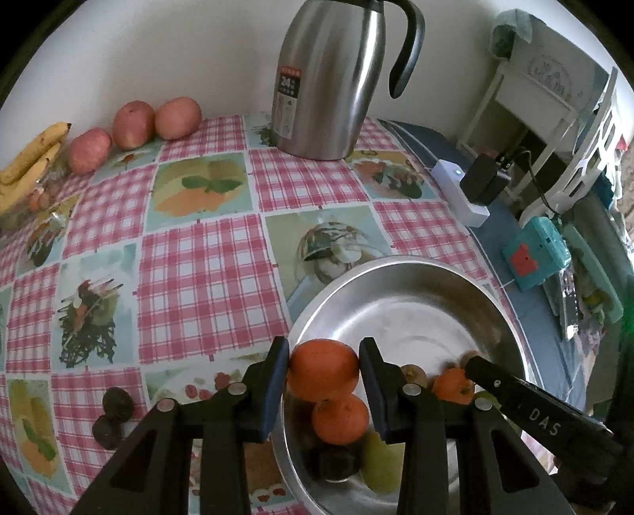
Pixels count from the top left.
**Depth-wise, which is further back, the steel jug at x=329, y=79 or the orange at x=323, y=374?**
The steel jug

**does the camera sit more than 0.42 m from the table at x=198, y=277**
Nope

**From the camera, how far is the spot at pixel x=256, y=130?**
0.305 m

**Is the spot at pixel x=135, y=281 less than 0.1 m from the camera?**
Nope

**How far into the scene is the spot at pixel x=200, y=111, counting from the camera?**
0.266 m

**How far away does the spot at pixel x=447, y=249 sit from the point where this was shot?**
0.255 m

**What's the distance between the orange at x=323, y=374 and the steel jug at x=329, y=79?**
0.275 m

